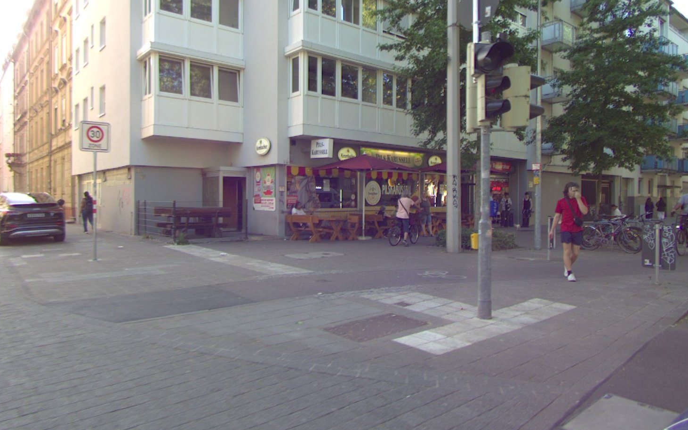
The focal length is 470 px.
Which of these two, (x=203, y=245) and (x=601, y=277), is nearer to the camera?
(x=601, y=277)

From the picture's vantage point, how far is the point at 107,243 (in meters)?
13.2

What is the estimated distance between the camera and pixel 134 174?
16042 millimetres

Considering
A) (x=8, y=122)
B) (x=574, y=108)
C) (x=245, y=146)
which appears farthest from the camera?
(x=8, y=122)

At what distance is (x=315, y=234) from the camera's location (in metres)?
15.2

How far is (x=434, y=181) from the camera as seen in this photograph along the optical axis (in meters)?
25.4

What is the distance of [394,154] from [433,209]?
353 cm

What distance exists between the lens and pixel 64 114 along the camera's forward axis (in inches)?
983

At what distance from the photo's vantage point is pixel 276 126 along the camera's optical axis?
1566cm

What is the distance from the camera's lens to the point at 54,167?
28.0 metres

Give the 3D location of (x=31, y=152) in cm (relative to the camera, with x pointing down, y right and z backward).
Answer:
(-472, -2450, -3456)

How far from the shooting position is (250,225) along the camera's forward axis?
57.2 ft

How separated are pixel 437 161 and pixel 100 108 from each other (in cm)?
1446

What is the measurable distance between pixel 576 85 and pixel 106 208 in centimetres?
2405

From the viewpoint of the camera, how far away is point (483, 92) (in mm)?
5769

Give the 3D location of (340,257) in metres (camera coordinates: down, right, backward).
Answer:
(0.96, -0.09, -11.18)

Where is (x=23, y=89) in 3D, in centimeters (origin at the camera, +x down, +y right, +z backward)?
(-1051, -2796, -3814)

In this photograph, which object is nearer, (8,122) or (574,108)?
(574,108)

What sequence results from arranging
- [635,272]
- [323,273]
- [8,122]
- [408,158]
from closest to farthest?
[323,273], [635,272], [408,158], [8,122]

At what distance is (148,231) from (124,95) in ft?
16.2

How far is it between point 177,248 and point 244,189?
5798 mm

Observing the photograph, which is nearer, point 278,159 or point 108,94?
point 278,159

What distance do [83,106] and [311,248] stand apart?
598 inches
